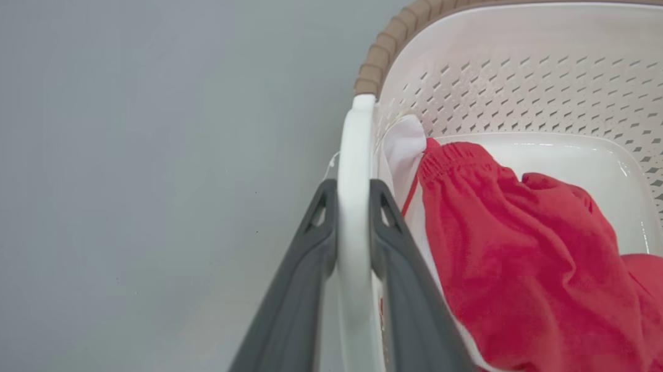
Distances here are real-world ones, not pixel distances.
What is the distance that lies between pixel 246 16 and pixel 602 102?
29.9 cm

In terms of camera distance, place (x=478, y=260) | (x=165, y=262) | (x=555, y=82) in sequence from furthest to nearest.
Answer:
(x=165, y=262), (x=555, y=82), (x=478, y=260)

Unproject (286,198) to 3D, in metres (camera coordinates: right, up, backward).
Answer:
(-0.036, -0.010, -0.244)

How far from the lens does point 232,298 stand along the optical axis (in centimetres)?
23.1

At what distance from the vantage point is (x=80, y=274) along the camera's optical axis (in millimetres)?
233

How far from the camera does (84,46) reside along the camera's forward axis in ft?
0.879

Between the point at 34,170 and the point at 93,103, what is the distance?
0.072 metres

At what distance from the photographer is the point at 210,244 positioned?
237 mm

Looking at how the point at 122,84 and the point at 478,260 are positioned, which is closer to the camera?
the point at 478,260

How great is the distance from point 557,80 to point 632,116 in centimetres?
7.4

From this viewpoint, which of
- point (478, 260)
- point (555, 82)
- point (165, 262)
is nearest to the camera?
point (478, 260)

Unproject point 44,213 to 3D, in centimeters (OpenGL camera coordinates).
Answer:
(-22.9, -2.2, -24.2)

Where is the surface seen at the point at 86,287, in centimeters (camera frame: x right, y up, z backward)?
(-18.4, -7.7, -23.0)

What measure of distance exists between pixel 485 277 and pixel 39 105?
0.364 metres

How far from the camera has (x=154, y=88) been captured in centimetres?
26.1

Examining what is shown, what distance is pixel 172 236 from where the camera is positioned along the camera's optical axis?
9.38 inches

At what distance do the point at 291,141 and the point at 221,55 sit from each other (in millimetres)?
104

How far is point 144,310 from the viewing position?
0.227 meters

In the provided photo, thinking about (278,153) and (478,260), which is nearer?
(478,260)

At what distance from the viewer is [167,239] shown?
23.8 cm

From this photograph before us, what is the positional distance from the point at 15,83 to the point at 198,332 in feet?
0.896

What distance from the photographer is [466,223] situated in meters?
0.150

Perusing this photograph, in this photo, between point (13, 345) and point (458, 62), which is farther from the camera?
point (13, 345)
